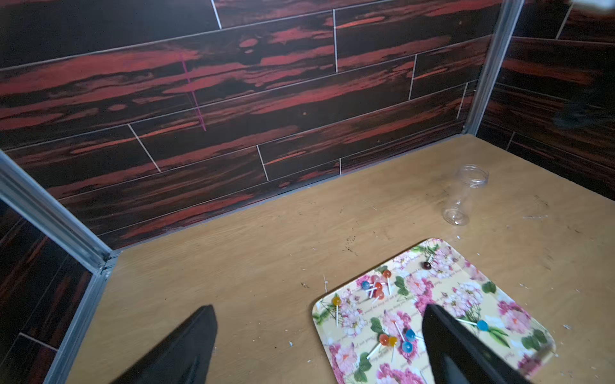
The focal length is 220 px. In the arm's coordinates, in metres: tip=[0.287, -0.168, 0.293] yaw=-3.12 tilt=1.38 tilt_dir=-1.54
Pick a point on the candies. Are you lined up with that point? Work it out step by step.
Candies: pixel (375, 287)
Where the gripper would land if lowered straight down: below the image
Offset right in the image ≈ 0.084 m
Offset up in the image ≈ 0.165 m
Image right, in the arm's axes = (cos(yaw), sin(yaw)) = (cos(-3.12), sin(-3.12)) = (-1.000, -0.022)
Image up, in the arm's axes = (-sin(yaw), cos(yaw)) = (0.022, -1.000)
Move = offset right * image right + offset up * image up = 0.084 * (-1.000, -0.022) + 0.165 * (0.022, -1.000) = (-0.080, -0.167) m
Target = tip + move = (0.287, -0.168) + (-0.080, -0.167) = (0.207, -0.335) m
Distance to move = sqrt((-0.080)^2 + (-0.167)^2) = 0.185 m
Lined up (within 0.02 m)? 0.185 >= 0.02, so no
